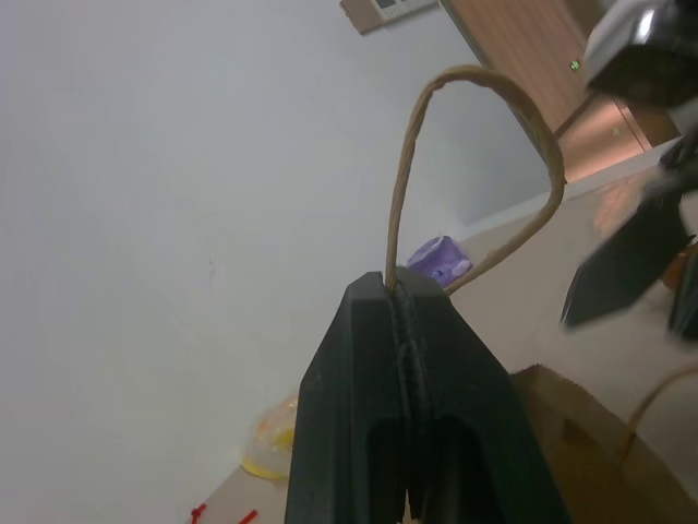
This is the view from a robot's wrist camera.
Do you think point x=611, y=242 or point x=260, y=85 is closer to the camera?
[A] point x=260, y=85
[B] point x=611, y=242
Answer: B
Do you think point x=308, y=190 or point x=221, y=290 is closer to the camera?
[A] point x=221, y=290
[B] point x=308, y=190
Answer: A
Do you think point x=285, y=36 or point x=651, y=241 is closer to the camera?
[A] point x=651, y=241
[B] point x=285, y=36
Answer: A
How far is point x=456, y=329 from me, looking through this camera?
[A] 0.07m
[B] 0.25m
[C] 0.13m
[D] 0.47m
Answer: A
